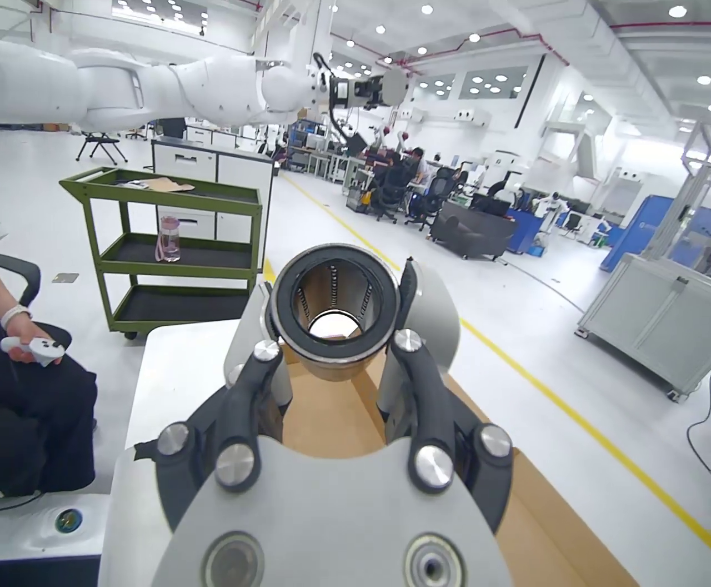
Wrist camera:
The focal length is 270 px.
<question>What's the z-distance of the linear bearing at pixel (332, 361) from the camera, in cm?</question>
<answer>9.9 centimetres.</answer>
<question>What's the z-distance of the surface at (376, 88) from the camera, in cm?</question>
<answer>48.3 centimetres.</answer>
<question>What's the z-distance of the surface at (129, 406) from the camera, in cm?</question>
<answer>102.3 centimetres.</answer>
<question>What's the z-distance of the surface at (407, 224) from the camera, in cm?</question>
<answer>415.1 centimetres.</answer>
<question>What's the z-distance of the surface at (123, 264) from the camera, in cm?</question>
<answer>106.3 centimetres.</answer>
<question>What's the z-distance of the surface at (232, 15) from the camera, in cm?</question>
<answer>504.0 centimetres.</answer>
